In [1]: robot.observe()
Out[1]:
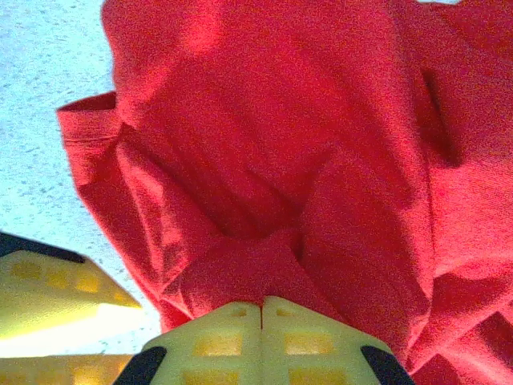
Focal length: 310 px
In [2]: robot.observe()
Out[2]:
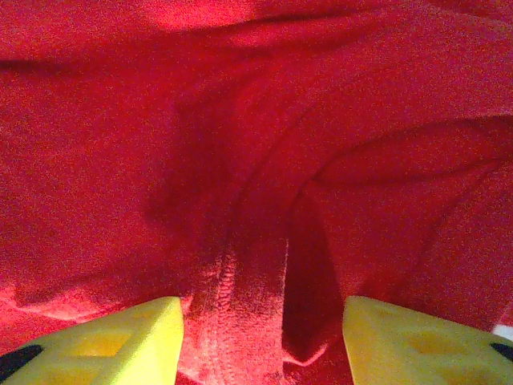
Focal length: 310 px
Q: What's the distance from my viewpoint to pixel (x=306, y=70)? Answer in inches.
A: 4 inches
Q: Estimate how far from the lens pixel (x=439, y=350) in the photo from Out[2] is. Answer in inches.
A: 3 inches
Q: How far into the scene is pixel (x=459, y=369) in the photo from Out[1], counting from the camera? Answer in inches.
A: 6 inches
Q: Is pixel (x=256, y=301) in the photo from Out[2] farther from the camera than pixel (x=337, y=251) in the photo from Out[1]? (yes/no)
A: no
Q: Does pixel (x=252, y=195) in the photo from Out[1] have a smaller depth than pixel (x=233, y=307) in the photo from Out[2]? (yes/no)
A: no
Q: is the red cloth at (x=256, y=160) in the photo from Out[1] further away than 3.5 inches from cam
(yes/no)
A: yes
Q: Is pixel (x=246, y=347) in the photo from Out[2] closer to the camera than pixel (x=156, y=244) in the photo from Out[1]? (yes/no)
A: yes
